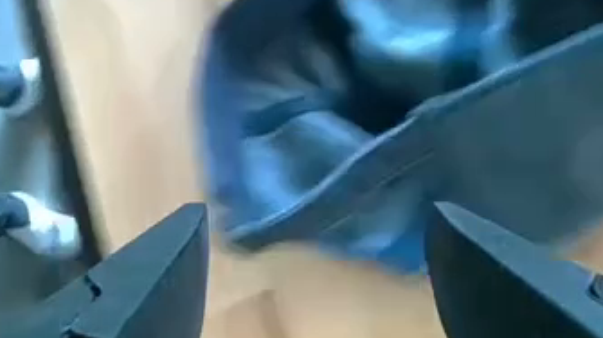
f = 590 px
What is the projected distance from the fingertips to the hat near <459, 71> along the approach direction? Tell me briefly. Answer: Approx. 15.6 cm.
Is the gripper lined up with the hat near <459, 71> to within 4.7 cm? (yes/no) Answer: No
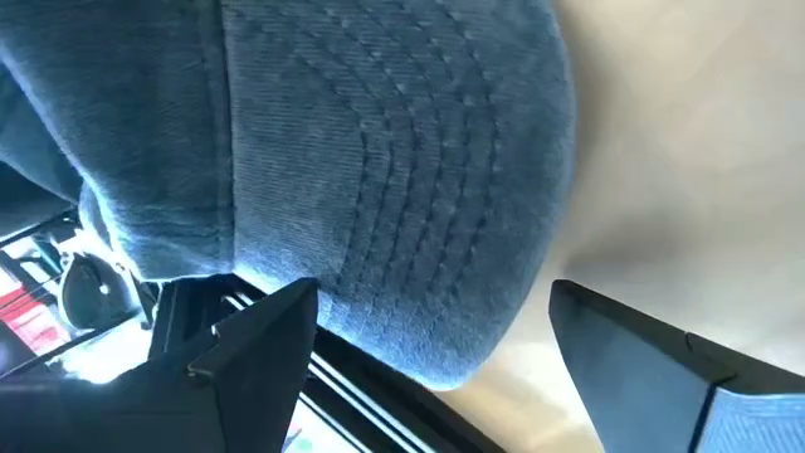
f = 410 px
Is the gripper lined up with the blue-grey denim hat near <377, 164> to within 3 cm? (yes/no) Answer: No
